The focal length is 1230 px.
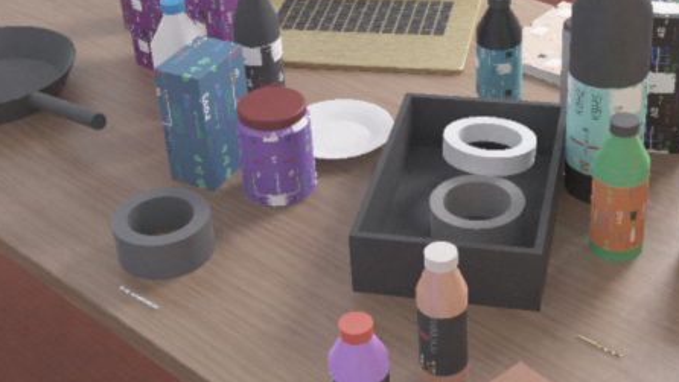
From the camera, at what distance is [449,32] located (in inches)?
69.94

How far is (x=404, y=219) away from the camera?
1417 millimetres

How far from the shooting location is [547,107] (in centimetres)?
146.9

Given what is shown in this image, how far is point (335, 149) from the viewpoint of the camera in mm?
1550

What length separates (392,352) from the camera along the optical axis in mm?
1237

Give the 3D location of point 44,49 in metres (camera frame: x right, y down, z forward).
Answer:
(-0.434, -0.209, 1.800)

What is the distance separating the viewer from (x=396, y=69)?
170.7 cm

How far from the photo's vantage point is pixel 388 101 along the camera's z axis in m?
1.65

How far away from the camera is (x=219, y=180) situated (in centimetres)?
150.0

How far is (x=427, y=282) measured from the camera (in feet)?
3.72
